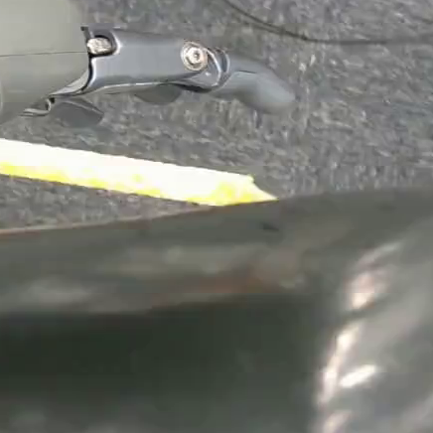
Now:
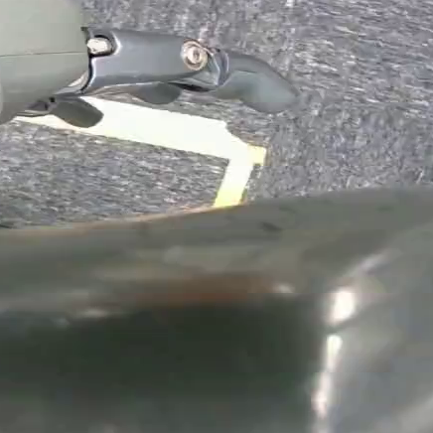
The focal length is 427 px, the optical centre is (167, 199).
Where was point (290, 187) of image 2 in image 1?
hidden
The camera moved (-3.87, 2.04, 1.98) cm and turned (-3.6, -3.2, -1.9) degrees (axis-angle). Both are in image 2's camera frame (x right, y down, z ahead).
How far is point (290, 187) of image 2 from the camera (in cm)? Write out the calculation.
In image 1: hidden, so can't triangulate
Depth by eye ≈ 69.5 cm
